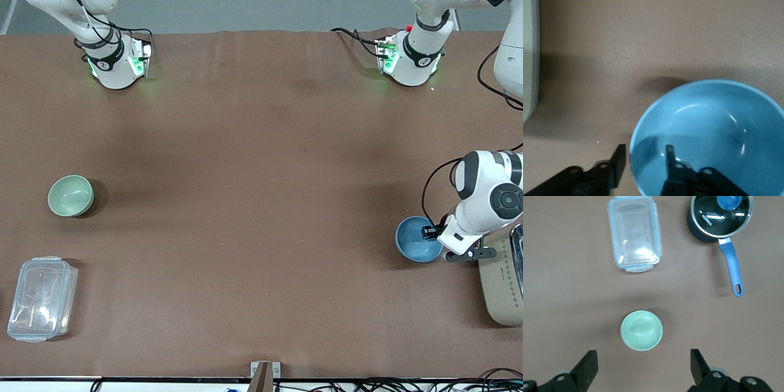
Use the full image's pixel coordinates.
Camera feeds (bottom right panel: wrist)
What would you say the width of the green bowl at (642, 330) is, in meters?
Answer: about 0.139 m
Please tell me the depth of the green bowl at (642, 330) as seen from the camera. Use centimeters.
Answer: about 54.8 cm
